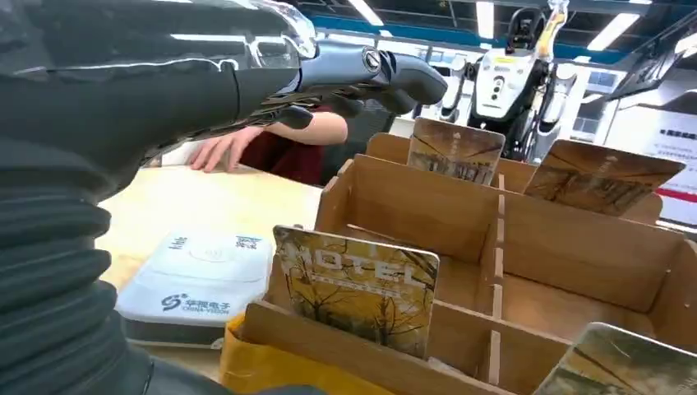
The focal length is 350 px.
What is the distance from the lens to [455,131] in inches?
7.96

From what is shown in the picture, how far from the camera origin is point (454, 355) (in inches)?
5.52

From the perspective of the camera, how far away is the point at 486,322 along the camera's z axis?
134 mm

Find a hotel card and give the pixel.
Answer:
[357,287]

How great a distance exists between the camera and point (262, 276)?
0.769 feet

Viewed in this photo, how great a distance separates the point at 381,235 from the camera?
23.5cm

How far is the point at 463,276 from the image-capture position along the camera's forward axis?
0.697ft

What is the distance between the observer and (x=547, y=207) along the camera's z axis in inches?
7.96

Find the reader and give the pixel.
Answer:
[197, 276]

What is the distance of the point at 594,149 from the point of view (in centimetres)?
16.3
